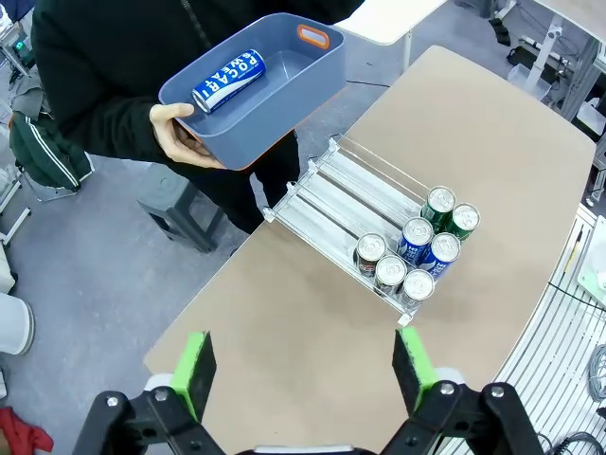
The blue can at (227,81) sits 21 in from the camera.
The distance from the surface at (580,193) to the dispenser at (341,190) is 25 in.
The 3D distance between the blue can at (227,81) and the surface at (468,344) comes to 26 in.
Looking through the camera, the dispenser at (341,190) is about 30 in away.
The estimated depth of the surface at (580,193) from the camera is 26 in.
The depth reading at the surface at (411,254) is 23 in.
